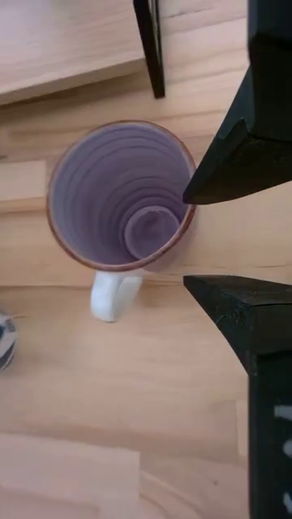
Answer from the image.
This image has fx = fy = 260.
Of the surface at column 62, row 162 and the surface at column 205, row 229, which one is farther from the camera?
surface at column 205, row 229
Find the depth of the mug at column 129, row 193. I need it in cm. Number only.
20.9
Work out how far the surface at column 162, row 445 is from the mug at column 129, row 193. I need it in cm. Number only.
20.7
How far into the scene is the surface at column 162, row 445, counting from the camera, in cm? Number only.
21.3
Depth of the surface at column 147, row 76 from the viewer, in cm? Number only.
26.6
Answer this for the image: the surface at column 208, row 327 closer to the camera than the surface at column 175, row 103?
yes
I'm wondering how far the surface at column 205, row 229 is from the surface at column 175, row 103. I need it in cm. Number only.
13.2
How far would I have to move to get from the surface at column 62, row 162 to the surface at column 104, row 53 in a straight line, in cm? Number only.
14.7
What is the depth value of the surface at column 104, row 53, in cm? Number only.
22.8
